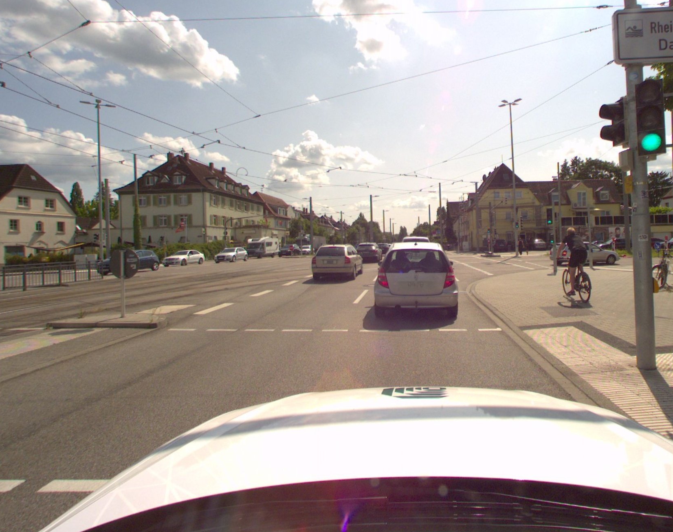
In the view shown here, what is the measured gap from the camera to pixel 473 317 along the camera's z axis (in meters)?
7.81

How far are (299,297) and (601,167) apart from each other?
7325cm

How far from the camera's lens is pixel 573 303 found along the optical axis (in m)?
8.38

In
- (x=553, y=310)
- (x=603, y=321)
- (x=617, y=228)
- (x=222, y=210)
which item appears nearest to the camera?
(x=603, y=321)

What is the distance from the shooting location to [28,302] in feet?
45.2

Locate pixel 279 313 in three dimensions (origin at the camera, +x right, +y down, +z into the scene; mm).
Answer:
(-1188, 1018, 9353)

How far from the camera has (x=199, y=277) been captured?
21.3 m

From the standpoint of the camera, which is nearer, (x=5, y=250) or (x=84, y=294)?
(x=84, y=294)

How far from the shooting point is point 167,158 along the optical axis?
67522mm

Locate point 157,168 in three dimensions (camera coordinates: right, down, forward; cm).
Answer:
(-2654, -1491, 6568)

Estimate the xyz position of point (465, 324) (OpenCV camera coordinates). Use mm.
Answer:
(2489, 1114, 7338)

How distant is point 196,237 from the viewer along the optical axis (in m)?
62.1

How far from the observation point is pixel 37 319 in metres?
9.98

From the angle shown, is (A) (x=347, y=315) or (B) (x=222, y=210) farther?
(B) (x=222, y=210)

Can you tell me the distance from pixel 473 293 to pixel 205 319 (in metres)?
7.24

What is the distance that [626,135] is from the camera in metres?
4.10

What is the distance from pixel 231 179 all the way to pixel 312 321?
77162 millimetres

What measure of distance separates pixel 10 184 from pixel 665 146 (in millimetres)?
68299

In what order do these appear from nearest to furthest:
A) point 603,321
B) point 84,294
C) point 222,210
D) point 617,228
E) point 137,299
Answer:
point 603,321 < point 137,299 < point 84,294 < point 617,228 < point 222,210

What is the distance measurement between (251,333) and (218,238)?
6049 centimetres

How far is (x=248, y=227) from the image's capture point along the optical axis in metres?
70.3

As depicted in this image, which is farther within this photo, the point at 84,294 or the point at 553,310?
the point at 84,294

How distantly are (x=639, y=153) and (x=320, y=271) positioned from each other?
1249 centimetres
